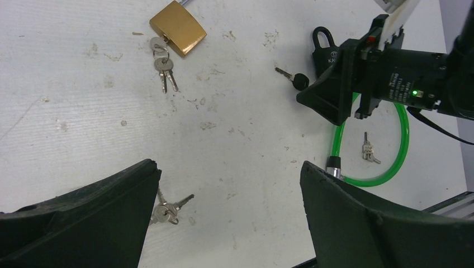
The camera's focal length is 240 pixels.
Operator: Of the brass padlock at (x=175, y=24) and the black padlock at (x=325, y=55), which one is farther from the gripper's fingertips?
a. the brass padlock
b. the black padlock
Robot: b
Operator: From the camera's view, compared with the brass padlock at (x=175, y=24), is the small key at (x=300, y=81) right or left?
a. right
b. left
Robot: a
Operator: quick one: in the image, would the brass padlock at (x=175, y=24) go down or up to get to the small key?
a. down
b. up
Robot: a
